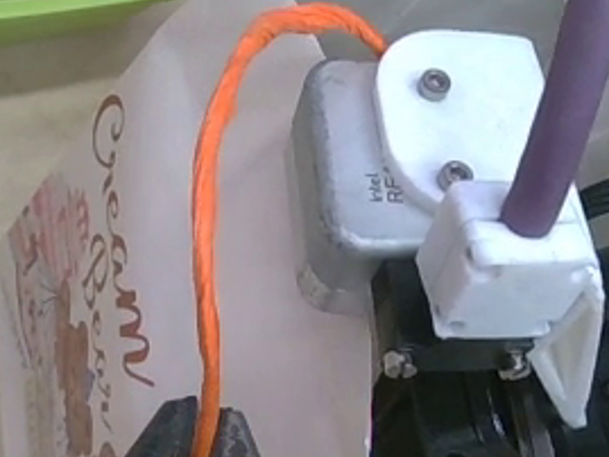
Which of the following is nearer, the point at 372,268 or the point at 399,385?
the point at 372,268

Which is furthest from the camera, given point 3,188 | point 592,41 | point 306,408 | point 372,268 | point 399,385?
point 3,188

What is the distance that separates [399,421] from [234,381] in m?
0.061

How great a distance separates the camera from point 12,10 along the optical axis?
349 mm

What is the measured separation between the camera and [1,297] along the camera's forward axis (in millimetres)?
386

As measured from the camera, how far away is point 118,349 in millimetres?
225

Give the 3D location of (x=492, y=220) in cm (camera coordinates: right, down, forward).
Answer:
(2.7, -0.1, 13.1)

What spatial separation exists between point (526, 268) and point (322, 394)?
57mm

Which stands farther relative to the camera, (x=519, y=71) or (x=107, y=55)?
(x=107, y=55)

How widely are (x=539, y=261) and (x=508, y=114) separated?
33 millimetres

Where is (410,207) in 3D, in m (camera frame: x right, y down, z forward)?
(0.017, -0.003, 0.144)

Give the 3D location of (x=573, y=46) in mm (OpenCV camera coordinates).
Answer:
(35, -24, 119)

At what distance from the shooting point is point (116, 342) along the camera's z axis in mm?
227

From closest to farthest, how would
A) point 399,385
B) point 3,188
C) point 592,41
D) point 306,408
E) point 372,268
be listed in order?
point 592,41, point 372,268, point 306,408, point 399,385, point 3,188

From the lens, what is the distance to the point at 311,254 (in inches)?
6.24

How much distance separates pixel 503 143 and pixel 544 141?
2.5cm

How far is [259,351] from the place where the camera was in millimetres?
184

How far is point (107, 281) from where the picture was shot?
0.233 m

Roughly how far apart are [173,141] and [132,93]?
0.025 m

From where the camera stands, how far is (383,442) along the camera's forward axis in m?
0.239

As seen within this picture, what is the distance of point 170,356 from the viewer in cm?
20.4

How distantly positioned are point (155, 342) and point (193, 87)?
0.061m

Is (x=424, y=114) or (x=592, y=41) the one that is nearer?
(x=592, y=41)
